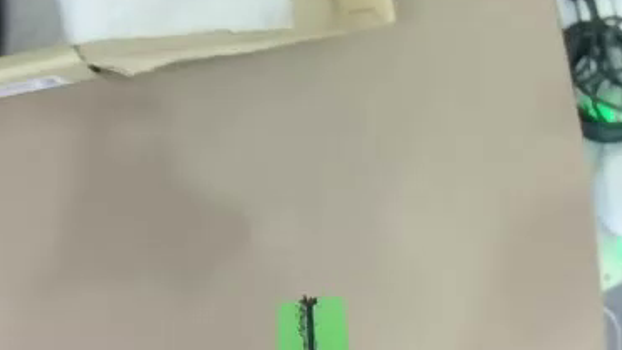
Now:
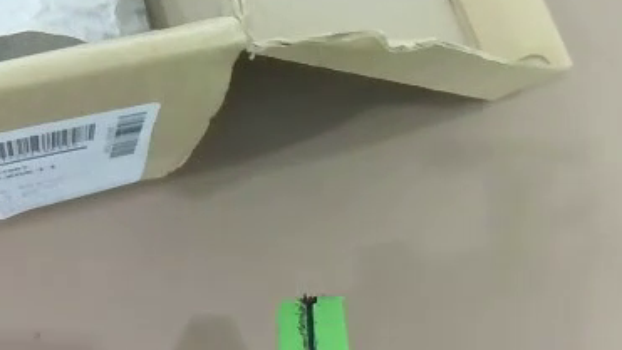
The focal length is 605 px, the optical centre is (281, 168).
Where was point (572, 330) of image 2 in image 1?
[369, 200]
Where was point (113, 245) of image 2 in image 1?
[71, 110]
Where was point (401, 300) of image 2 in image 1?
[236, 157]
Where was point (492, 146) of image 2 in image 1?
[330, 66]
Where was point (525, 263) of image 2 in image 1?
[338, 148]
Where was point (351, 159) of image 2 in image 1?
[218, 69]
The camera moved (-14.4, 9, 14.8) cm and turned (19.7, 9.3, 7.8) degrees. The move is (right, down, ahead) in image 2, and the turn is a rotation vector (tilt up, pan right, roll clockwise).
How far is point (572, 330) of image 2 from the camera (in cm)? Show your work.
In image 1: (369, 200)
Lens distortion: too large to triangulate
Depth: about 28.4 cm
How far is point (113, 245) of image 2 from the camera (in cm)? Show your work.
In image 1: (71, 110)
Lens distortion: too large to triangulate
Depth: about 21.9 cm
